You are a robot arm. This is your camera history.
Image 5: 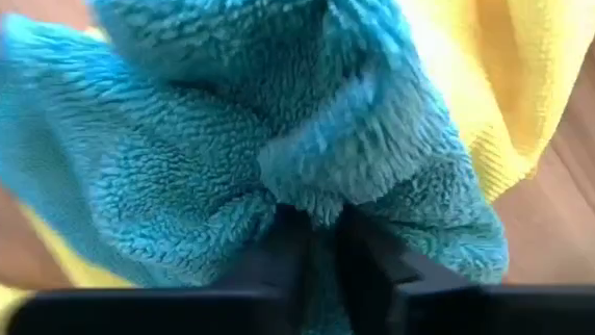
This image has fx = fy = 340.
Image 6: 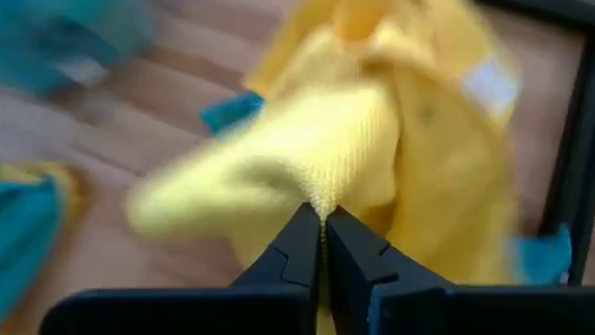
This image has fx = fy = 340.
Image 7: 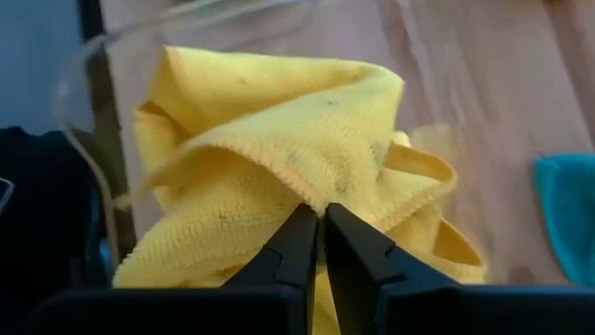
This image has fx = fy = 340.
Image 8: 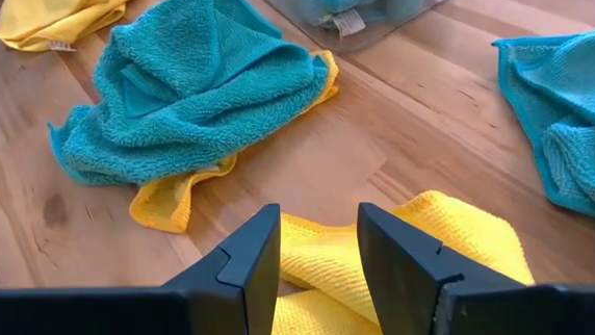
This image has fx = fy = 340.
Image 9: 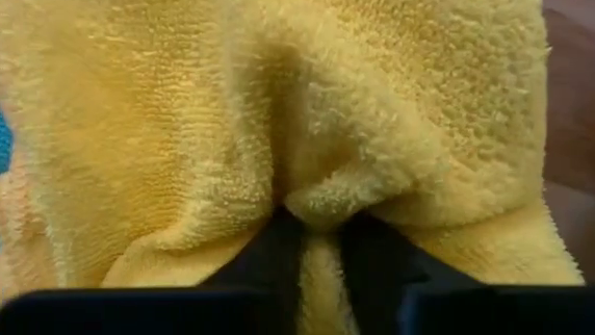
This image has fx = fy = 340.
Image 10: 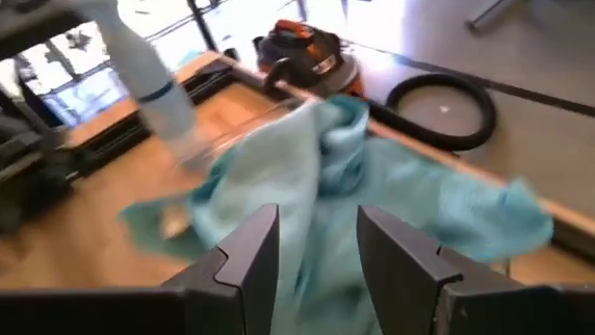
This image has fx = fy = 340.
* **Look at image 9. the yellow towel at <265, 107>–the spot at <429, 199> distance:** 0.05 metres.
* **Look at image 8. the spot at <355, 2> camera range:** 0.26 metres.
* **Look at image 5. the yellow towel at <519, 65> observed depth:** 0.11 metres.
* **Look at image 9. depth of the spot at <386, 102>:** 0.08 metres.
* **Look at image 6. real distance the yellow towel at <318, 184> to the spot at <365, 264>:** 0.04 metres.
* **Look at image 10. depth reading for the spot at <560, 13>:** 2.09 metres.
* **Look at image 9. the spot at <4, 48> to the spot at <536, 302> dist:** 0.11 metres.
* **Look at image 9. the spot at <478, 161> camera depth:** 0.08 metres.
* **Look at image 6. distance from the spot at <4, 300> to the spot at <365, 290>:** 0.27 metres.
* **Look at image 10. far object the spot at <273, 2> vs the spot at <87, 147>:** The spot at <273, 2>.
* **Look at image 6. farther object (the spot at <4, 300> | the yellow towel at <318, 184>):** The spot at <4, 300>.
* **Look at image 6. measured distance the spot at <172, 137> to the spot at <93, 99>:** 0.08 metres.
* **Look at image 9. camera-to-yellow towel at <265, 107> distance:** 0.08 metres.
